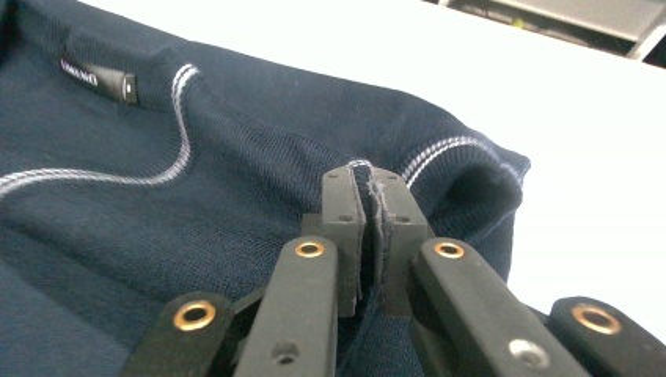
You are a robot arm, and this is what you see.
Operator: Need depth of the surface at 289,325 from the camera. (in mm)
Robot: 54 millimeters
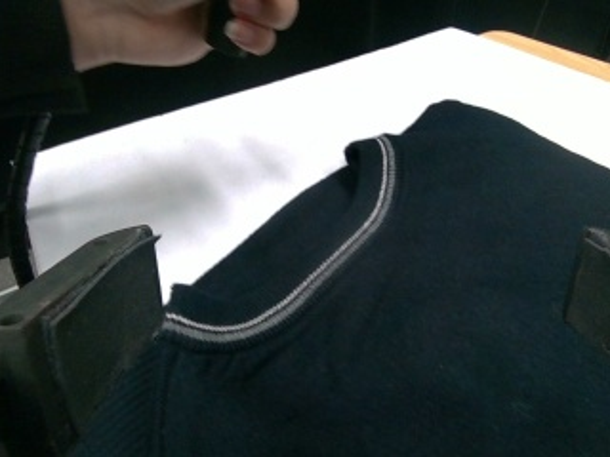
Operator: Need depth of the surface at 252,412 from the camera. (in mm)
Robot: 161 millimeters
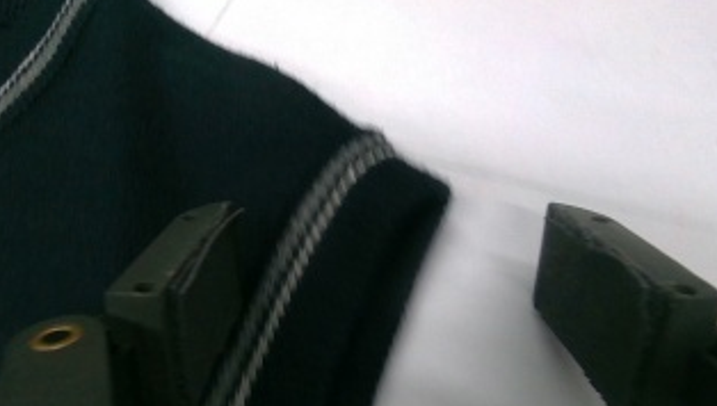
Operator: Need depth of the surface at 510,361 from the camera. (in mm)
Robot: 100 millimeters
